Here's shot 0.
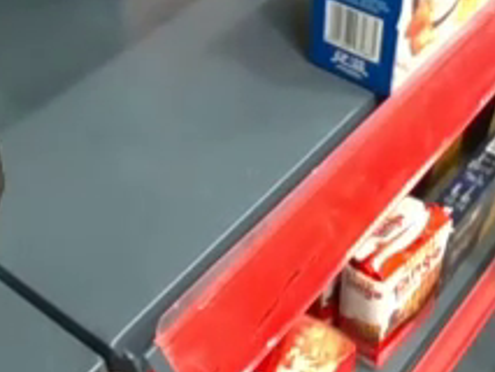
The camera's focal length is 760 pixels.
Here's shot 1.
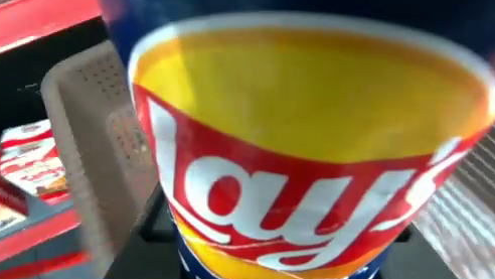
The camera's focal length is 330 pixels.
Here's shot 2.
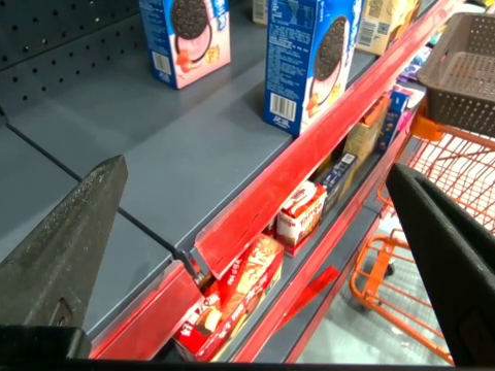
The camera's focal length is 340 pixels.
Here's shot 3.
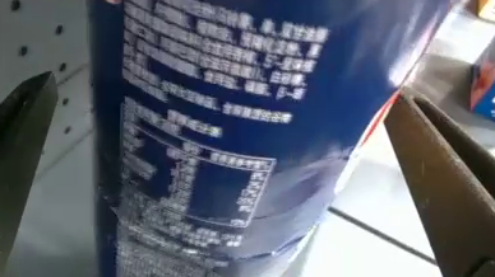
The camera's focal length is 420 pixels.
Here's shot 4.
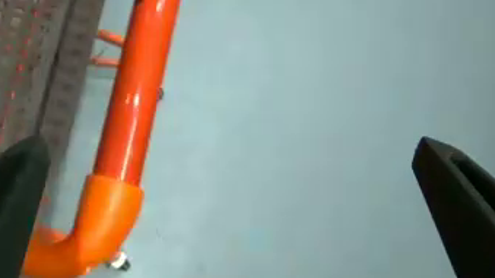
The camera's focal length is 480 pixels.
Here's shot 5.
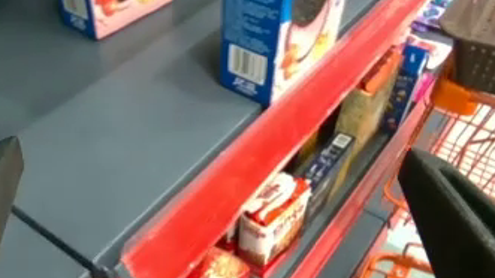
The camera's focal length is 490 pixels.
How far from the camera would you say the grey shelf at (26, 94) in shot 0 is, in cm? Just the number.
36.4
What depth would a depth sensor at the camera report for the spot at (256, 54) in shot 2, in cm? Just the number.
47.5
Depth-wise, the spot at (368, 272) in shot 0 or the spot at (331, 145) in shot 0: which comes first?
spot at (331, 145) in shot 0
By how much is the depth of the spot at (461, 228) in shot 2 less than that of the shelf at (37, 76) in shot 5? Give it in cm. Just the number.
28.0
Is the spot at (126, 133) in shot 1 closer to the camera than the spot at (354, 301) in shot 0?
Yes
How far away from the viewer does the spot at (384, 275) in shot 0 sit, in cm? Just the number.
61.4
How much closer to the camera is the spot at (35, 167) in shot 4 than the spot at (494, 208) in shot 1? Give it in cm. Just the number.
18.1
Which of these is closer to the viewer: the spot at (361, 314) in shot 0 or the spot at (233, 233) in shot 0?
spot at (233, 233) in shot 0
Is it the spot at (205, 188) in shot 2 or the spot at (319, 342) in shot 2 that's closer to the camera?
spot at (205, 188) in shot 2
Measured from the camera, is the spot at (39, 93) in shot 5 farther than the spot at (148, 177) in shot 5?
Yes
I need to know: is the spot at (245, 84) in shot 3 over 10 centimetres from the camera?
No
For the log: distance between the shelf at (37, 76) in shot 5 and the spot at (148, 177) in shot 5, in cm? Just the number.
14.3
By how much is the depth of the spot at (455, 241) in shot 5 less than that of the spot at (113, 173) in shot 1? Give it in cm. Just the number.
23.3
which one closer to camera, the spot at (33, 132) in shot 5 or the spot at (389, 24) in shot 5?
spot at (33, 132) in shot 5
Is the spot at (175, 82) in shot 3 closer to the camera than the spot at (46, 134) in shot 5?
Yes
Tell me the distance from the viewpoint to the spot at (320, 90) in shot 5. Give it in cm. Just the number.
41.7
